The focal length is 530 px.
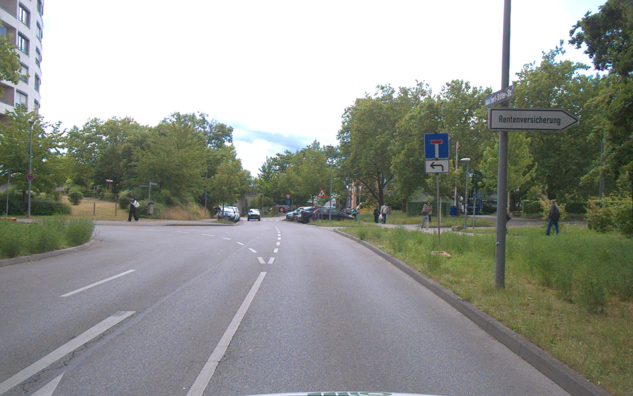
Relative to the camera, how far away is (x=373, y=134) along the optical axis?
7182 cm

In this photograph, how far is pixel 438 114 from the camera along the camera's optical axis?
51744mm

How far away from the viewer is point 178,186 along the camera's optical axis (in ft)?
146

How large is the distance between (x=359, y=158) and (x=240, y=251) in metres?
63.0

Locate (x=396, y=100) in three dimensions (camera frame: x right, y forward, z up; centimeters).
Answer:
(989, 7026, 1182)

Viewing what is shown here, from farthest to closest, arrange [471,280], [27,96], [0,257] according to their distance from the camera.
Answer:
[27,96], [0,257], [471,280]

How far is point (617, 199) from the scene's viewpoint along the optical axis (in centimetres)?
2417

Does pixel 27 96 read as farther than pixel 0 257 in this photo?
Yes

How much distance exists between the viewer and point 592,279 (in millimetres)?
7550

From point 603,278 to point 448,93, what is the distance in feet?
166

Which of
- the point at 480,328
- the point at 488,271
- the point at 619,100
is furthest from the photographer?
the point at 488,271

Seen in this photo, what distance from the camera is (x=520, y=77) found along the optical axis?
45221 millimetres

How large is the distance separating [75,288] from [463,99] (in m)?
50.1

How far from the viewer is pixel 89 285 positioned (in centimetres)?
912

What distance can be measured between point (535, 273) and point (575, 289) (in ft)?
6.82

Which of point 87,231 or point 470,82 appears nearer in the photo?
point 87,231

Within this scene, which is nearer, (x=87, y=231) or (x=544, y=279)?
(x=544, y=279)

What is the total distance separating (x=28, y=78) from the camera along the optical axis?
20.2 m

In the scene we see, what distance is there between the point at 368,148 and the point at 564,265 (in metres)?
60.5

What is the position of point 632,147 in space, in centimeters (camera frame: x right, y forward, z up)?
(794, 1359, 116)

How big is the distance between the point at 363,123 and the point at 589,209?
48.9 m

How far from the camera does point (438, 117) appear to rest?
51872 millimetres

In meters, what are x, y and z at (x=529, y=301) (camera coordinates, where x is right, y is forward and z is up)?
(2.92, 7.46, -1.42)
